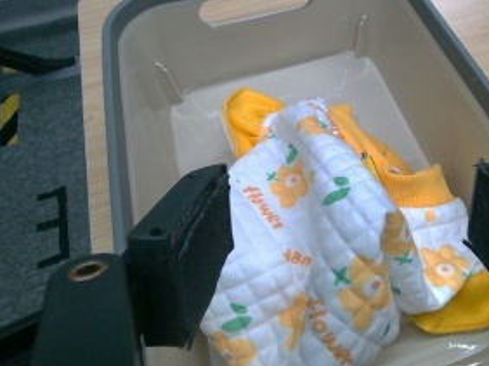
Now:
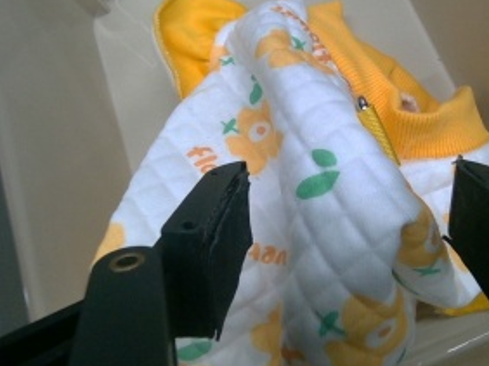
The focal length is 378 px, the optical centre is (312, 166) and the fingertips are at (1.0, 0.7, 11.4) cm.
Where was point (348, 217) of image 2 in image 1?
[355, 209]
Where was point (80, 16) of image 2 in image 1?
[164, 103]
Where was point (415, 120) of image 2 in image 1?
[399, 179]
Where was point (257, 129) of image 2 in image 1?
[291, 178]
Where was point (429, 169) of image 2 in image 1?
[409, 213]
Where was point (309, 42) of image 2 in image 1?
[330, 125]
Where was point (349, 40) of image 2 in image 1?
[356, 129]
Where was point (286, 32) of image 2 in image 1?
[316, 117]
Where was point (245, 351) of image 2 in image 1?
[273, 328]
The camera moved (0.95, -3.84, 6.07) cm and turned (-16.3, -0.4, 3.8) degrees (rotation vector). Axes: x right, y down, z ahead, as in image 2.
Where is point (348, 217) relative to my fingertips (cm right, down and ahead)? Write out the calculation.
Same point in image 1: (355, 209)
Lens distortion: small
Without the rotation = (355, 209) rotated by (16.3, 0.4, -3.8) degrees = (357, 98)
Parallax in y = 98 - 217 = -119 px
Pixels from centre = 98 - 166 = -68 px
Depth = (focal length * move down - pixels from centre * move ahead) / parallax = (378 * (-3.84) - (-68) * 6.07) / (-119) = (-1451.52 - (-412.76)) / (-119) = -1038.76 / (-119) = 8.7 cm
Right of the camera = (x - centre x) * depth / focal length = (348 - 312) * 8.7 / 378 = 0.8 cm
Down from the camera = (y - centre y) * depth / focal length = (217 - 166) * 8.7 / 378 = 1.2 cm
From the fingertips = (right, down, depth) - fingertips = (0.8, 1.2, 8.7) - (1.0, 0.7, 11.4) = (-0.2, 0.5, -2.7) cm
Would closing now pinch that exact spot? maybe
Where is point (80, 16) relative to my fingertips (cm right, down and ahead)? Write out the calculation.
Same point in image 1: (164, 103)
Lens distortion: small
Without the rotation = (164, 103) rotated by (16.3, 0.4, -3.8) degrees = (146, -5)
Parallax in x = 146 - 80 = 66 px
Pixels from centre = 146 - 312 = -166 px
Depth = (focal length * move right - pixels from centre * move ahead) / parallax = (378 * 0.95 - (-166) * 6.07) / 66 = (359.1 - (-1007.62)) / 66 = 1366.72 / 66 = 20.7 cm
Right of the camera ≈ -12.8 cm
Down from the camera ≈ -8.4 cm
From the fingertips = (right, down, depth) - fingertips = (-12.8, -8.4, 20.7) - (1.0, 0.7, 11.4) = (-13.8, -9.1, 9.3) cm
Would closing now pinch that exact spot? no
